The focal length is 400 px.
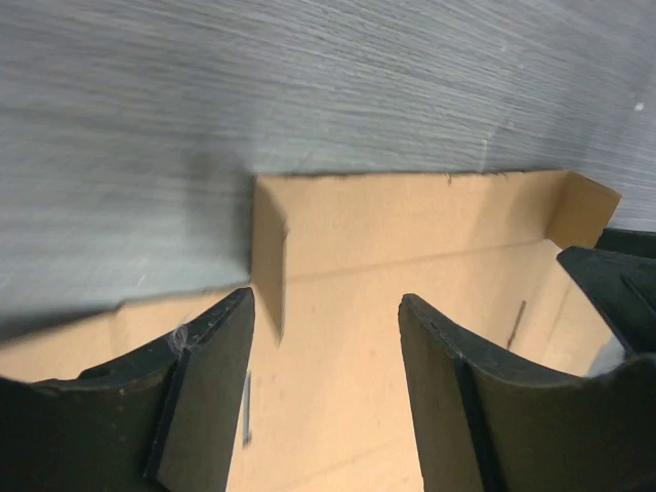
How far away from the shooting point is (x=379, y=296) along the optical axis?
26.9cm

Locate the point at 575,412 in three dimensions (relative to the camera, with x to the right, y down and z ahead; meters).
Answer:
(0.029, 0.019, 0.047)

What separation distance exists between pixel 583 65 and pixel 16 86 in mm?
322

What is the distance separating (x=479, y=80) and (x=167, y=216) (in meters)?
0.190

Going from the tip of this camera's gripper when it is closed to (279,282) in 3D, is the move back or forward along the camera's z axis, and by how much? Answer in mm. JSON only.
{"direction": "forward", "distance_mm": 46}

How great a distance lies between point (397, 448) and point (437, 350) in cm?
31.0

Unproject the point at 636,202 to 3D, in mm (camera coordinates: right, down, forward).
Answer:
(302, -45, 390)

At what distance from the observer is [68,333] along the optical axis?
0.181m

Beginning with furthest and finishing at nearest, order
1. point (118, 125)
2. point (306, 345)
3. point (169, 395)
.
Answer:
point (306, 345), point (118, 125), point (169, 395)

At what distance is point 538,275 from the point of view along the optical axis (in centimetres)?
35.7

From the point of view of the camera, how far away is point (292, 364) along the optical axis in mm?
255

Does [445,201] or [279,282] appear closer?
[279,282]

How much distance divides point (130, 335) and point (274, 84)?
13.8 cm

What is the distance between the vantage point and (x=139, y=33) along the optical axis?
0.149 m

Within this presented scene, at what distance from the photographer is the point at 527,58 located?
246mm

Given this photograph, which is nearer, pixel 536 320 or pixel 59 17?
pixel 59 17

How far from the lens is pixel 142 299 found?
19.1 cm

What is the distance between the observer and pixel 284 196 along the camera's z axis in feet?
0.672

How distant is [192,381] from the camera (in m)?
0.083

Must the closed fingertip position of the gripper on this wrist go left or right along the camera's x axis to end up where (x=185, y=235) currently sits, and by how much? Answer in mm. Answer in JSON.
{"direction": "left", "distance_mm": 65}

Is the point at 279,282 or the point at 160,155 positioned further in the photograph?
the point at 279,282

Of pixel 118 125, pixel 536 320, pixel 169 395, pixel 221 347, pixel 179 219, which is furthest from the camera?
pixel 536 320

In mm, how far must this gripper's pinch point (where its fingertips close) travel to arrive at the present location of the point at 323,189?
81

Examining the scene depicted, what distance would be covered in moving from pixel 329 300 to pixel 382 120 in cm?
11.0

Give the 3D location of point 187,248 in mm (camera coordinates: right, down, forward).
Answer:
(-68, 0, 192)

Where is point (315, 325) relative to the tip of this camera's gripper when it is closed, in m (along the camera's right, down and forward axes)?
(-0.006, 0.032, 0.102)

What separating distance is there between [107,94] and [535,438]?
0.562 ft
